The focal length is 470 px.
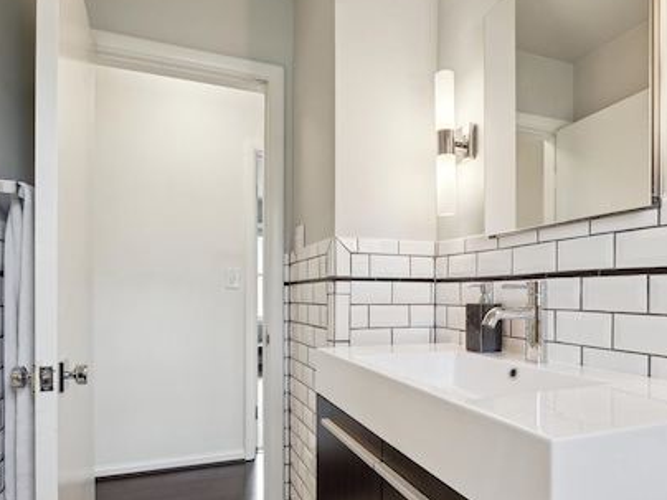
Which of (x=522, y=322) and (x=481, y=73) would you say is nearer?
(x=522, y=322)

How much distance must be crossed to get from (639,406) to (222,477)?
2.64 m

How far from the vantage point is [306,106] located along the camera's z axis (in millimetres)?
1972

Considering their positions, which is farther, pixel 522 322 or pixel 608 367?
pixel 522 322

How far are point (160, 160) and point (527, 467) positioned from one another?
2948 millimetres

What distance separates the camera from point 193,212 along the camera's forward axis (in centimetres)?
309

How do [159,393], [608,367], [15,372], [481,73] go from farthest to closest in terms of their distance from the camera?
1. [159,393]
2. [481,73]
3. [15,372]
4. [608,367]

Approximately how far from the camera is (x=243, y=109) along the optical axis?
319 cm

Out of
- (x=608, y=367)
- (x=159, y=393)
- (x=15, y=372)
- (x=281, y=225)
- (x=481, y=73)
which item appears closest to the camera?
(x=608, y=367)

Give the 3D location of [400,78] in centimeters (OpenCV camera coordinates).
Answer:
(24, -61, 171)

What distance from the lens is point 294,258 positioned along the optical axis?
206cm

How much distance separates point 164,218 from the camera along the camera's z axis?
3035 mm

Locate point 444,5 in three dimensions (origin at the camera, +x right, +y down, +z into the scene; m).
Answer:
(0.41, -0.88, 1.73)

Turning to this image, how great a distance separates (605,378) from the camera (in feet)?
2.88

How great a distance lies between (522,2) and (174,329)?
8.41ft

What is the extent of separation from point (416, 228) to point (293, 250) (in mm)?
639

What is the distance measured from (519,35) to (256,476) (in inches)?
104

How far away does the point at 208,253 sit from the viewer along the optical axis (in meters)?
3.10

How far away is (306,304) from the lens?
187cm

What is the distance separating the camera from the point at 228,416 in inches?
120

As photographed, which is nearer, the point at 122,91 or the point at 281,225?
the point at 281,225

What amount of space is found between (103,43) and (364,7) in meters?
1.06

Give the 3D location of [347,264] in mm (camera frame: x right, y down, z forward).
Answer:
(51, 52, 1563)
